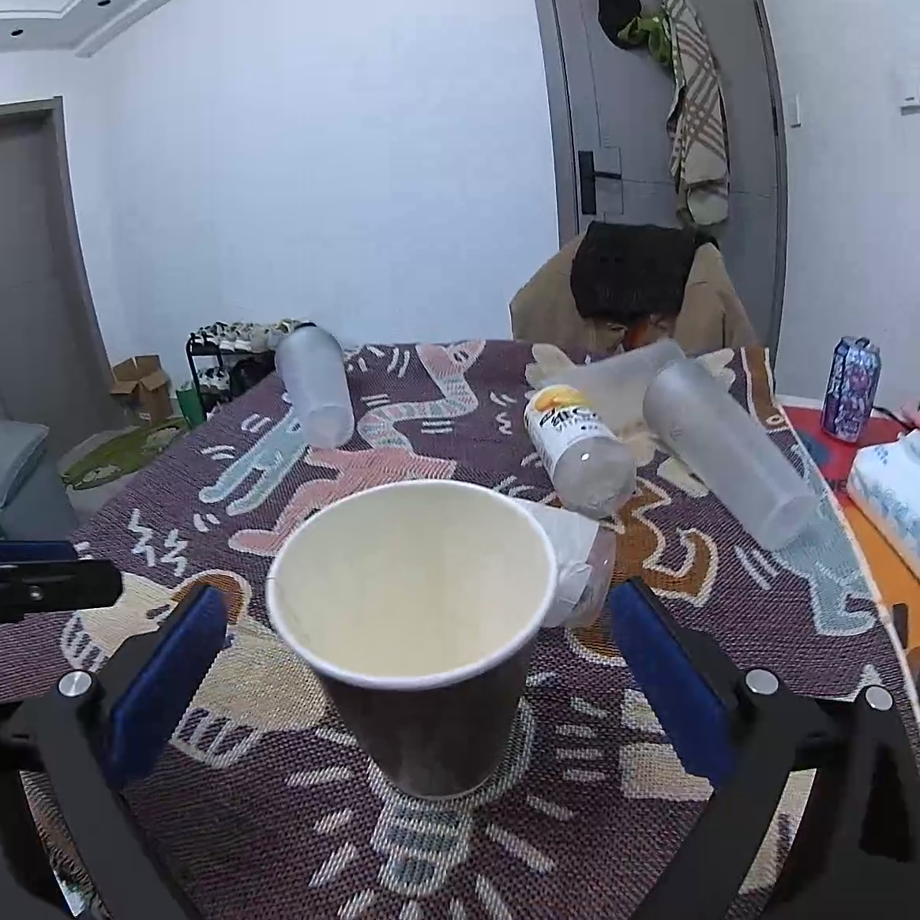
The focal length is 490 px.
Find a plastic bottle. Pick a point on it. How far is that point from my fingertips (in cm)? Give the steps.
Where the fingertips would meet: pixel (420, 576), depth ≈ 12.9 cm
Plastic bottle: pixel (589, 466), depth ≈ 33.5 cm
Forward = object depth - fingertip depth = 33.5 - 12.9 = 20.6 cm
Right of the fingertips ≈ 12.4 cm
Down from the fingertips ≈ -1.9 cm
Straight-line distance = √(forward² + right² + down²) = √(20.6² + 12.4² + (-1.9)²) = 24.1 cm
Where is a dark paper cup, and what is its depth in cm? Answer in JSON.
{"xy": [414, 594], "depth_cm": 17.9}
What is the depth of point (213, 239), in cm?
201.1
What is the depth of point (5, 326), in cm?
178.3
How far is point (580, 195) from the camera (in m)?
1.498
